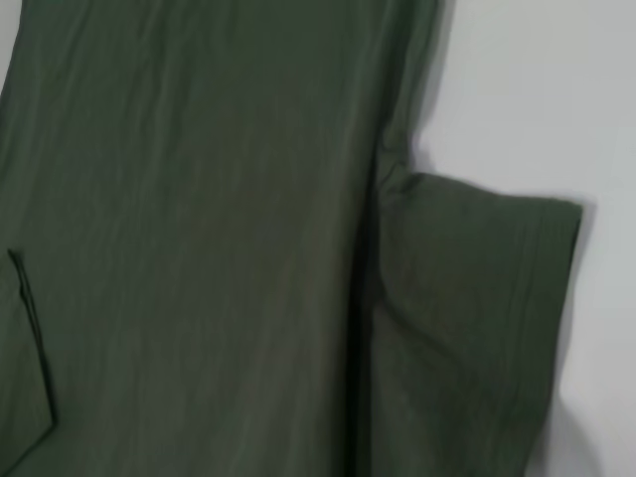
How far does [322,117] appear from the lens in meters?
0.349

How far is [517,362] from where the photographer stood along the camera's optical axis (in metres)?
0.241

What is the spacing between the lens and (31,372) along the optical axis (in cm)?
45.3

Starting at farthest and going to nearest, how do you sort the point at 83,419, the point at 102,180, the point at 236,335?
the point at 102,180, the point at 83,419, the point at 236,335

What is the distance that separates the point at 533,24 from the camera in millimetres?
283

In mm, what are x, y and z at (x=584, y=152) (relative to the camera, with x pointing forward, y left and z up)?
(250, -107, 36)

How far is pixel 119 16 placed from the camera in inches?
21.42

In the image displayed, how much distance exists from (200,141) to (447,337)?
234 mm

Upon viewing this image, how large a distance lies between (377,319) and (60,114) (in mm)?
411

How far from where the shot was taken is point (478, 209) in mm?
270

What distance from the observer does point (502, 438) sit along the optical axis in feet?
0.776

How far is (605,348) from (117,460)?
0.932 feet

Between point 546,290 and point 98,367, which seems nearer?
point 546,290

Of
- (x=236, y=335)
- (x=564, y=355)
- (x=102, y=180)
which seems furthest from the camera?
(x=102, y=180)

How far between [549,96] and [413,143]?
67 millimetres

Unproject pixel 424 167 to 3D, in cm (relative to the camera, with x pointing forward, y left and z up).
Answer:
(29.6, -5.0, 3.6)

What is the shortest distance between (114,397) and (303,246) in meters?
0.166

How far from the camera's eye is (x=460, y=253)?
269 millimetres

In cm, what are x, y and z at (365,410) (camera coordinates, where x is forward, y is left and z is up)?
(27.3, -1.9, -7.7)

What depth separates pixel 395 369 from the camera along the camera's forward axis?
27.1 centimetres

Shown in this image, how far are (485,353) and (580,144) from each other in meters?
0.095

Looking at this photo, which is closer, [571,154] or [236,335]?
[571,154]

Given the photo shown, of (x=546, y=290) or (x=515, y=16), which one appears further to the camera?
(x=515, y=16)
